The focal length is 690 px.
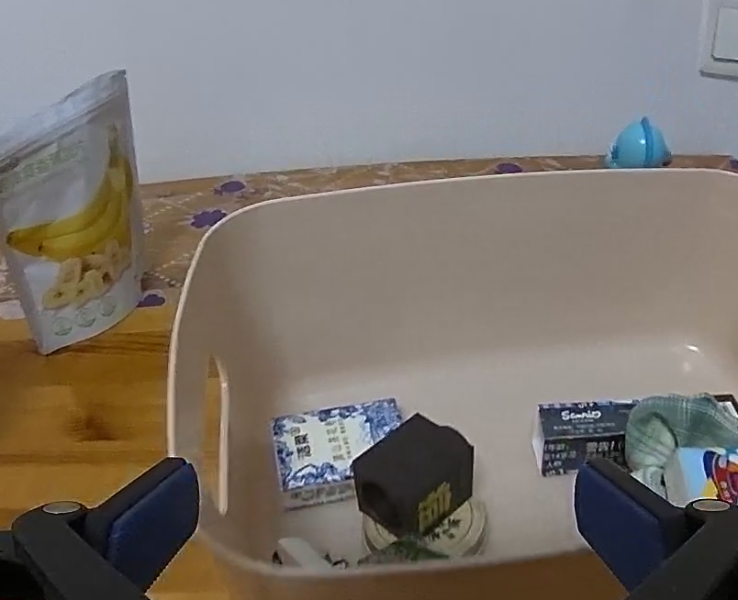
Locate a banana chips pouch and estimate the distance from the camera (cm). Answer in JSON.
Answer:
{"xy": [65, 212], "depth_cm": 38.2}

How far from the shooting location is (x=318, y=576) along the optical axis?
15.4 cm

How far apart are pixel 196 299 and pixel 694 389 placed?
276 millimetres

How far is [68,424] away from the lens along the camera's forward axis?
0.362 meters

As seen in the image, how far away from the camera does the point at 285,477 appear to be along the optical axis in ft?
0.981

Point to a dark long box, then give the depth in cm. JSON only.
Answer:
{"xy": [582, 432], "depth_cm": 30.8}

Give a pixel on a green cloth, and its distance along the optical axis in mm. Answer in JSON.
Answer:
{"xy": [685, 425], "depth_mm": 275}

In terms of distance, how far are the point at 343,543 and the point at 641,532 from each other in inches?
7.83

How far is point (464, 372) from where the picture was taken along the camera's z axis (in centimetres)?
37.2

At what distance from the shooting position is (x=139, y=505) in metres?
0.114

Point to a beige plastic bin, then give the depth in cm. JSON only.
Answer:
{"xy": [575, 216], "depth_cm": 33.3}

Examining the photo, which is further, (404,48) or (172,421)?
(404,48)

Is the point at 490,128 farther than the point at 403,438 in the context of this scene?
Yes

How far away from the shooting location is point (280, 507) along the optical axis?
11.90 inches

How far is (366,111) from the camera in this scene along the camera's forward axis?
0.593 m

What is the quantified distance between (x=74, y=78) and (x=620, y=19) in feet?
1.612

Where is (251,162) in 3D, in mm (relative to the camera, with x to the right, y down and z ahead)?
(-108, -125, 612)

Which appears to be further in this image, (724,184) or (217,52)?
(217,52)

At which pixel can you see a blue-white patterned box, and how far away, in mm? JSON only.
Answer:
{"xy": [329, 442], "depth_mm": 314}

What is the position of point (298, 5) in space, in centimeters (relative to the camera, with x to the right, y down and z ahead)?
(-6.0, -24.6, 53.3)

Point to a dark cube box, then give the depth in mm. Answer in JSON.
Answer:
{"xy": [413, 479], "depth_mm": 260}

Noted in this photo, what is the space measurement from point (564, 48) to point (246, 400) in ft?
1.434

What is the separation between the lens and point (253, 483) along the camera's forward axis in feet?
0.981
